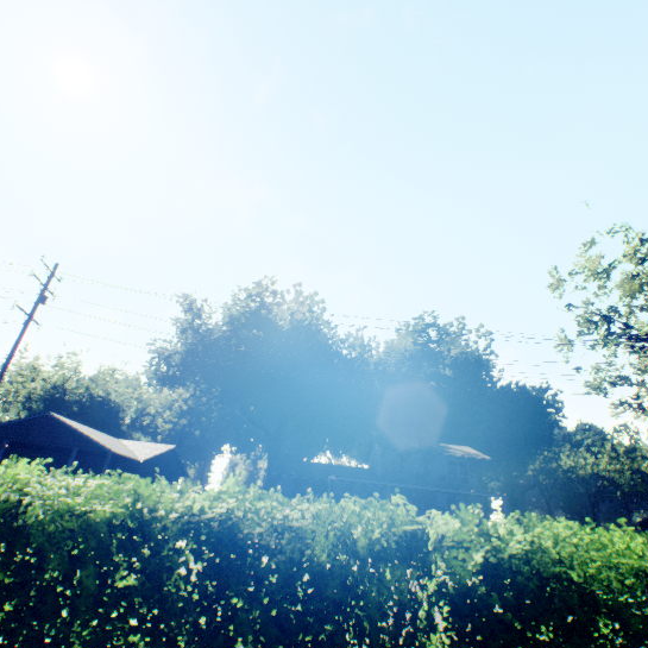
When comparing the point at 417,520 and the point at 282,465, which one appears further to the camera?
the point at 282,465

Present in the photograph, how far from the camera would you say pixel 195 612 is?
2734 mm

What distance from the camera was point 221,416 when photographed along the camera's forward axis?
5872 cm

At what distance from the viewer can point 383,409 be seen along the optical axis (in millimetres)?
62403

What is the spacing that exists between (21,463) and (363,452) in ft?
245

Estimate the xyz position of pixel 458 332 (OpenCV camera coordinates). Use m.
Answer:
(23.42, 1.94, 65.08)

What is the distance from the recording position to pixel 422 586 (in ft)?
10.4

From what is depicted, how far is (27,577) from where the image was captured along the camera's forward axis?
9.00 feet

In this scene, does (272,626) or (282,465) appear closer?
(272,626)

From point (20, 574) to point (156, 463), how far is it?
3597 cm

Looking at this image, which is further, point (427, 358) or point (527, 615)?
point (427, 358)

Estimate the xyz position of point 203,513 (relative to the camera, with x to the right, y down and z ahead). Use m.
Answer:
(-0.97, 1.56, 3.06)

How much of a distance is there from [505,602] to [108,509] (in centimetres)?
302

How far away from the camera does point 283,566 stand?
277cm

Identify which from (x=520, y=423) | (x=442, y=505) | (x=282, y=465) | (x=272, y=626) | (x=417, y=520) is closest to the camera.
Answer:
(x=272, y=626)

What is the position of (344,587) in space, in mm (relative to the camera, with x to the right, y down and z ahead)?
(157, 2010, 2762)

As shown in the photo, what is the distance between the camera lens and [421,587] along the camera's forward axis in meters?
3.20

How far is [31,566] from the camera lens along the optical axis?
279cm

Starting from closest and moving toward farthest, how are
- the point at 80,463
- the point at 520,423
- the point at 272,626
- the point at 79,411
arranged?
the point at 272,626 → the point at 80,463 → the point at 520,423 → the point at 79,411

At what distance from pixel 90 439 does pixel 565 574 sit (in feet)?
102

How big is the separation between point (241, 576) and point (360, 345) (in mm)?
66914

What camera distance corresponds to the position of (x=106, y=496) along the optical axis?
3.04 metres

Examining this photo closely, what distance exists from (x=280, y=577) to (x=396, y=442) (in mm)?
39704
